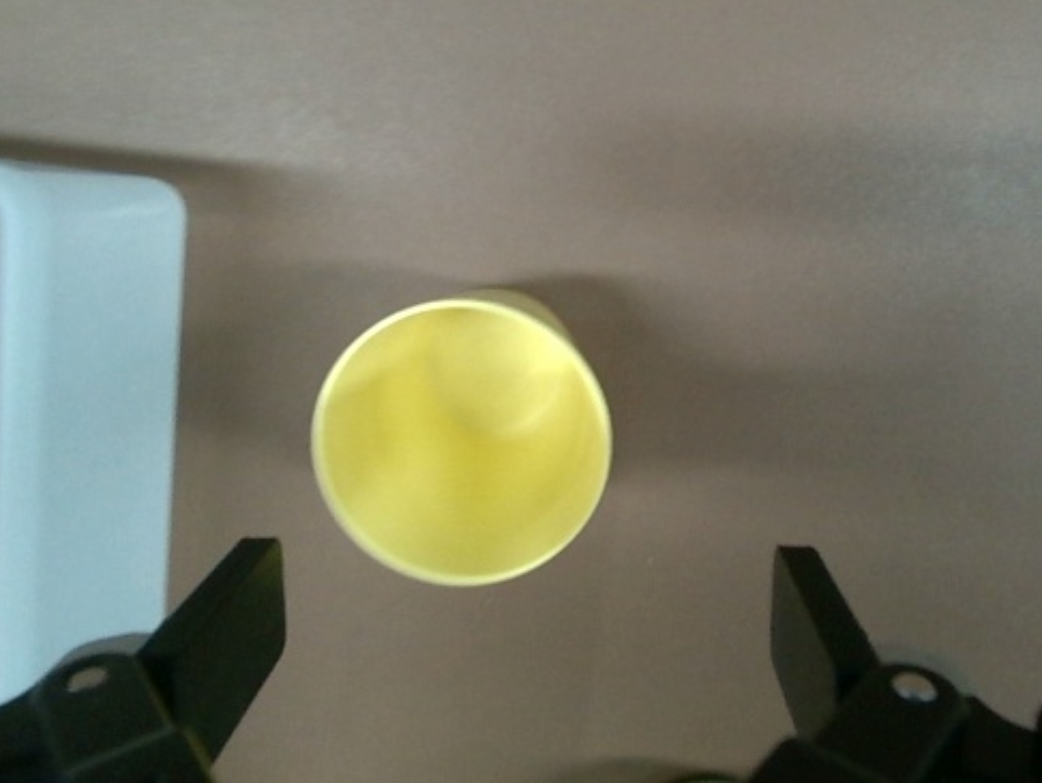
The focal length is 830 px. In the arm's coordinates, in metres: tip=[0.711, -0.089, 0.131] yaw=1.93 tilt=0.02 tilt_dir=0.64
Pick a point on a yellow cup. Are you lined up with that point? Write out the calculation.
Yellow cup: pixel (462, 434)
Going straight down, the gripper lands at: (550, 414)
Offset right in the image ≈ -0.032 m
Offset up in the image ≈ -0.007 m
Image right, in the arm's axes = (cos(yaw), sin(yaw)) = (cos(1.93), sin(1.93)) = (-0.352, 0.936)
Image up, in the arm's axes = (-sin(yaw), cos(yaw)) = (-0.936, -0.352)
Move = offset right × image right + offset up × image up = -0.032 × (-0.352, 0.936) + (-0.007) × (-0.936, -0.352) = (0.018, -0.027) m
Goal = tip + move = (0.711, -0.089) + (0.018, -0.027) = (0.729, -0.116) m
Length of the move = √(0.018² + (-0.027)²) = 0.032 m
Lined up (within 0.02 m)? 0.032 ≥ 0.02, so no
